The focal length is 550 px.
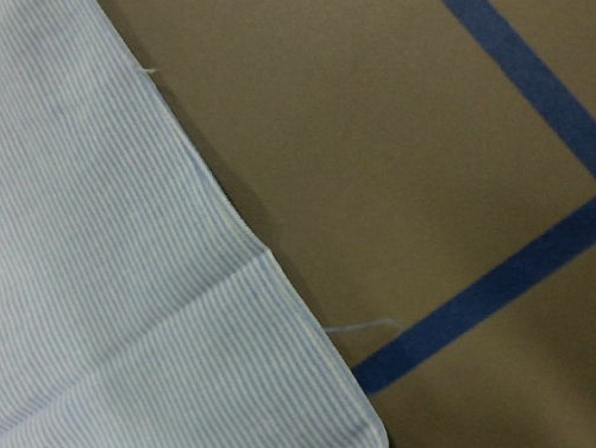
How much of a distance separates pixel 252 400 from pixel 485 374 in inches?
2.81

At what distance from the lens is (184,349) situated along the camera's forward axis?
0.186 meters

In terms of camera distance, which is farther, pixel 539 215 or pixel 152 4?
pixel 152 4

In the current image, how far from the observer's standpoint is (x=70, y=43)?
21.8 cm

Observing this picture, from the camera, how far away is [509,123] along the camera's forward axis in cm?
15.4

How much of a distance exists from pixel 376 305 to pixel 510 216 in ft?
0.154

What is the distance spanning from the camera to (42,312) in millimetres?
209

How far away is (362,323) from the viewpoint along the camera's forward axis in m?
0.165

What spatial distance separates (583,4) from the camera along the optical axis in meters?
0.149

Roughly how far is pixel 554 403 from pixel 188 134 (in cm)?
14.2

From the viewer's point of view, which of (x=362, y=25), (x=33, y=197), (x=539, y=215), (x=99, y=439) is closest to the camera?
(x=539, y=215)

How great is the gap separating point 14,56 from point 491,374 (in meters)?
0.213

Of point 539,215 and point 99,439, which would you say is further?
point 99,439

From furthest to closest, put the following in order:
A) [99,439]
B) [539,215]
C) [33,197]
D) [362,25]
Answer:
[33,197], [99,439], [362,25], [539,215]

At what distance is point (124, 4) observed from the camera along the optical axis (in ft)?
0.691

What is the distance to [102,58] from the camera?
210 mm

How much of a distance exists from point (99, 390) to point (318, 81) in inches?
5.12

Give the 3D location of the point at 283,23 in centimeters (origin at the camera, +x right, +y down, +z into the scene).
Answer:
(-0.5, -6.7, 18.4)

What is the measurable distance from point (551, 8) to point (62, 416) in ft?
0.683

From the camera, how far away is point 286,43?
7.22 inches

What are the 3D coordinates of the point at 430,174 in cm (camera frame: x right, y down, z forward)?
(3.9, -1.5, 16.2)

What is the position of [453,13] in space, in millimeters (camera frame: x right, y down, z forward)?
(47, -64, 163)
